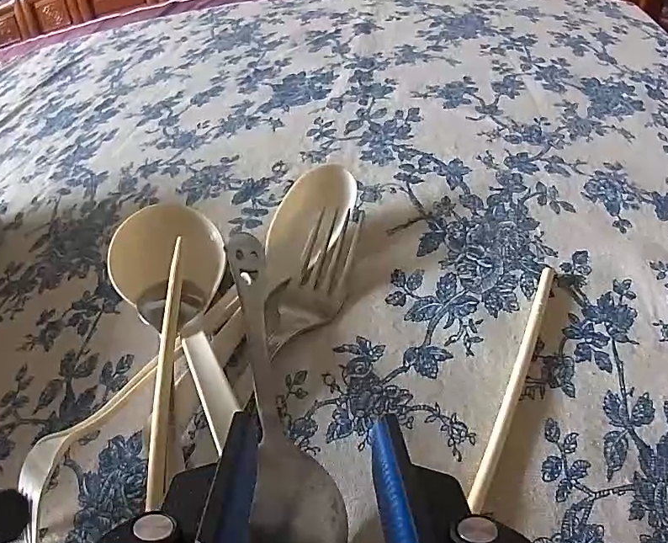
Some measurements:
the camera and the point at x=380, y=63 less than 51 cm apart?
yep
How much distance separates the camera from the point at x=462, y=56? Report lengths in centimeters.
39.0 cm
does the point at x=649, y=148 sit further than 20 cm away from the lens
yep
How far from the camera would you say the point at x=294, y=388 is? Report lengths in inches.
7.6 in
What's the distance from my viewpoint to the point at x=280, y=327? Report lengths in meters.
0.210 m
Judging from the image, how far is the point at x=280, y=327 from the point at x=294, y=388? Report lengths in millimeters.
28 mm
